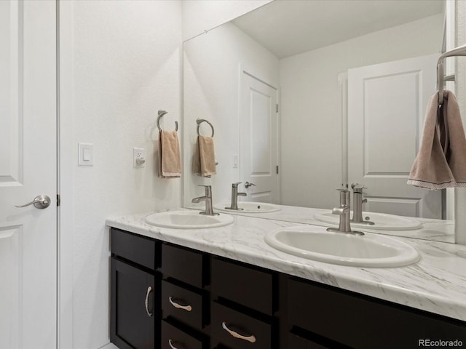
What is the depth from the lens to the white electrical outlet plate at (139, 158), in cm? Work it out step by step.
Opposite edges: (139, 147), (139, 167)
Actual size across the line of sight ≈ 12.1 cm
Apparent size = 167 - 147 = 20 px
Focal length ≈ 260 px
Depth = focal length × actual size / apparent size = 260 × 12.1 / 20 = 157.3 cm
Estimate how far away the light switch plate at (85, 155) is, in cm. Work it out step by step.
Opposite edges: (85, 143), (85, 166)
Actual size across the line of sight ≈ 12.0 cm
Apparent size = 166 - 143 = 23 px
Depth = focal length × actual size / apparent size = 260 × 12.0 / 23 = 135.7 cm
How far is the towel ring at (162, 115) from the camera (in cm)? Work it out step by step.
Opposite edges: (156, 122), (177, 122)
Actual size across the line of sight ≈ 14.2 cm
Apparent size = 177 - 156 = 21 px
Depth = focal length × actual size / apparent size = 260 × 14.2 / 21 = 175.8 cm
